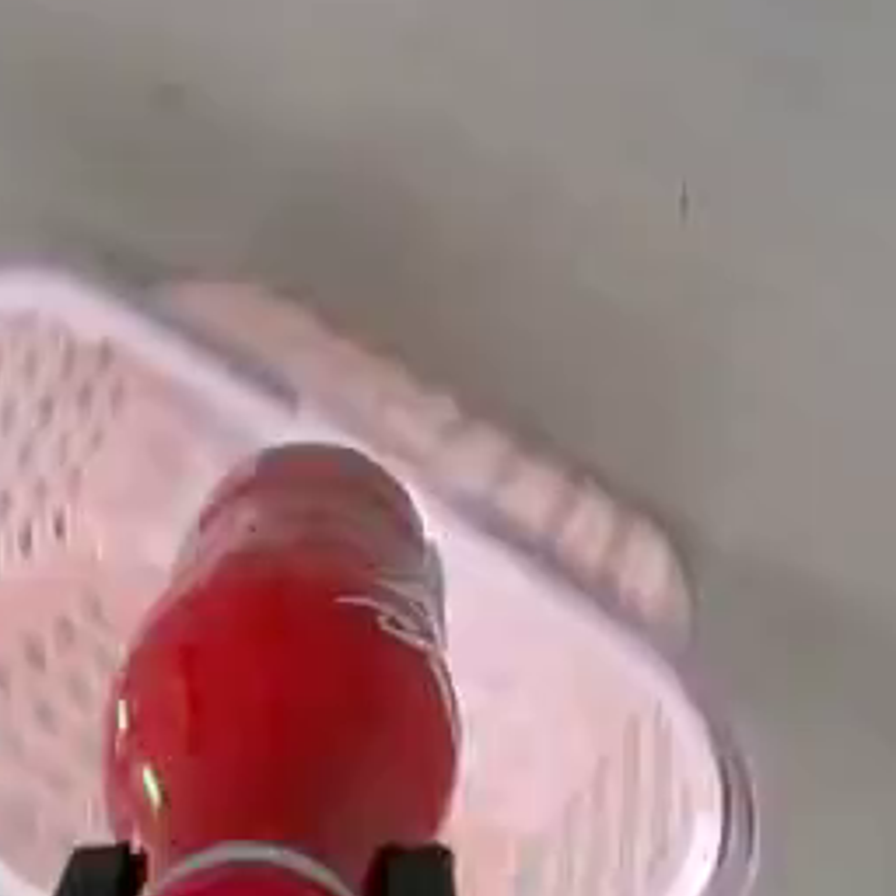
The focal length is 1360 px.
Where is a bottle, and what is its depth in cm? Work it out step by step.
Pixel: (281, 719)
Edge pixels: (113, 828), (431, 839)
Size in pixels = √((431 - 113)² + (839 - 828)²) = 318 px
Physical size ≈ 3.8 cm
Depth = focal length × physical size / size in pixels = 1360 × 3.8 / 318 = 16.3 cm
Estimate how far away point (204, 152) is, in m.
0.537
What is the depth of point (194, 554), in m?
0.213
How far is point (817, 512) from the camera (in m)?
0.493
